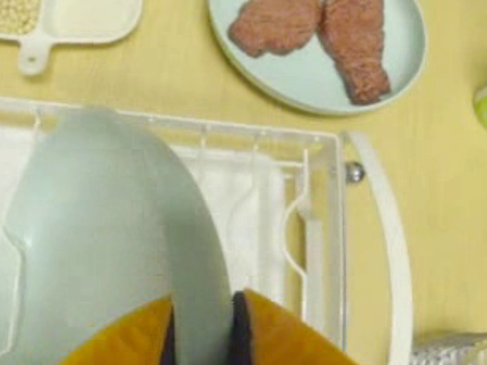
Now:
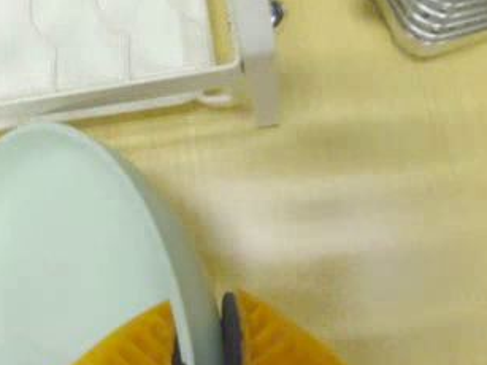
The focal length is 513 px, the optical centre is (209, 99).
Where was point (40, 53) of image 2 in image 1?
out of view
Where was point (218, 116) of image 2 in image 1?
out of view
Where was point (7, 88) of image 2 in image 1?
out of view
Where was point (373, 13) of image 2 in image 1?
out of view
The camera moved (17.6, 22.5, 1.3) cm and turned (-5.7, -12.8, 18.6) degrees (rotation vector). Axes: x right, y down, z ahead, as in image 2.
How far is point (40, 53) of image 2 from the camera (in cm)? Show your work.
Same point in image 1: out of view, so can't triangulate
Estimated depth ≈ 26.7 cm
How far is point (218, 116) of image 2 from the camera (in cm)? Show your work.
Same point in image 1: out of view, so can't triangulate
Estimated depth ≈ 23.8 cm
